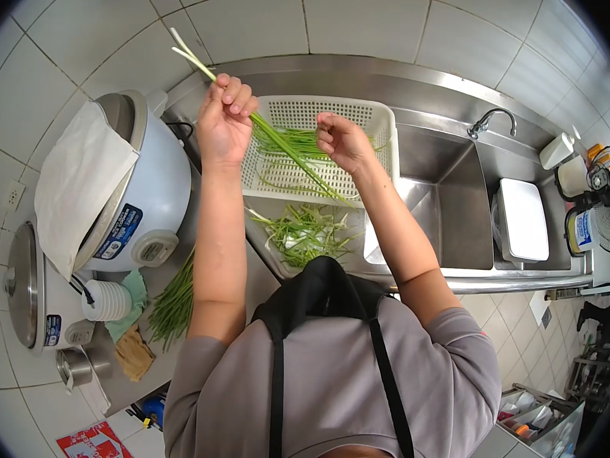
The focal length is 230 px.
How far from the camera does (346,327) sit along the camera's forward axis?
0.25 meters

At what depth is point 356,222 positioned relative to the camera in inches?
22.78

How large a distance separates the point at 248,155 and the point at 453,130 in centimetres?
66.6

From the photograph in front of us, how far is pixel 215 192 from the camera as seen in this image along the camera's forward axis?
0.28 m

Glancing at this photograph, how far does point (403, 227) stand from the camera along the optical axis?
343 millimetres

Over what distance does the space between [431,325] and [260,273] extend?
38.0cm

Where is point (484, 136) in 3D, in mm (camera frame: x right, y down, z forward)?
(636, -328, 593)

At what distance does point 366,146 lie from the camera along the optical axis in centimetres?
33.7

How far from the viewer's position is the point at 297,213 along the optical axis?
56.9 cm

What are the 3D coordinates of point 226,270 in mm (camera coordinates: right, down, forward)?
(-108, 57, 309)

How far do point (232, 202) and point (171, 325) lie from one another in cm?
39.3

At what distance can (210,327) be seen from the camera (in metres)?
0.28

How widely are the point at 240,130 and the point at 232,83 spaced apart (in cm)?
6.4

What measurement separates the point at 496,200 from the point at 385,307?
101.2cm

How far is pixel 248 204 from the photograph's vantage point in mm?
615

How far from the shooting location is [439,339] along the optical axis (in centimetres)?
22.2

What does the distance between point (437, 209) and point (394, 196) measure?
711 millimetres

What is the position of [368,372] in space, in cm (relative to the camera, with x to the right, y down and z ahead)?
(6.6, 14.2, 19.7)
